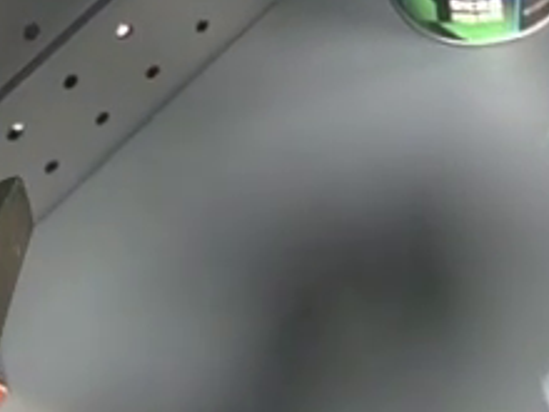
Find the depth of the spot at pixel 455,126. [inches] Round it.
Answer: The camera is 11 inches from the spot at pixel 455,126.
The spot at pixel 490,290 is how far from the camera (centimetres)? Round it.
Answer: 24 centimetres.
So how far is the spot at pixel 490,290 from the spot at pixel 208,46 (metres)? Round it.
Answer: About 0.14 metres, straight-line.
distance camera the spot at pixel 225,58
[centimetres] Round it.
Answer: Close to 31 centimetres.
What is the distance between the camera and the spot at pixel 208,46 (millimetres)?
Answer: Somewhere near 303 millimetres.
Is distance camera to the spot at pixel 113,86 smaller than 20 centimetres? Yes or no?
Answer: no
